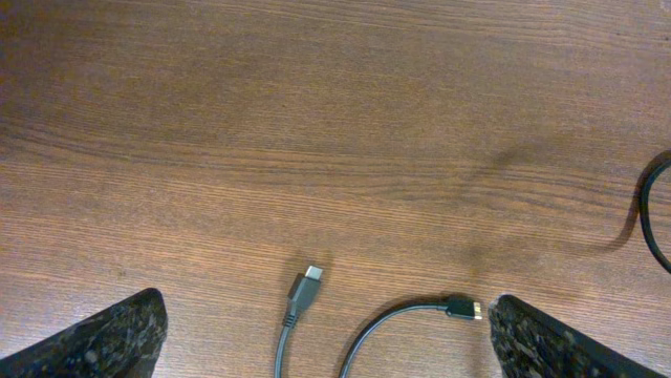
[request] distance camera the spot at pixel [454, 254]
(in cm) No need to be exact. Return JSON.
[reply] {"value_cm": 28}
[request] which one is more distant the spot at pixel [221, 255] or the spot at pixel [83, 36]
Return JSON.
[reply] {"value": "spot at pixel [83, 36]"}
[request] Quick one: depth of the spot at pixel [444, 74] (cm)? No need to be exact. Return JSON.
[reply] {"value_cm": 32}
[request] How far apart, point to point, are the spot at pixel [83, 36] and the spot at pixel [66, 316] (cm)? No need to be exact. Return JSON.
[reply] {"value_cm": 26}
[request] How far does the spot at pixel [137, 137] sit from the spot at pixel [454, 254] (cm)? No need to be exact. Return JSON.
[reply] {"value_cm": 30}
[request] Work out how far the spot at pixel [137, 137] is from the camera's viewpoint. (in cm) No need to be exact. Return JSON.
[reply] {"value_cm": 31}
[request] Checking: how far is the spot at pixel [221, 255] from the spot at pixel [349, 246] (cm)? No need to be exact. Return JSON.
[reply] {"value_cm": 11}
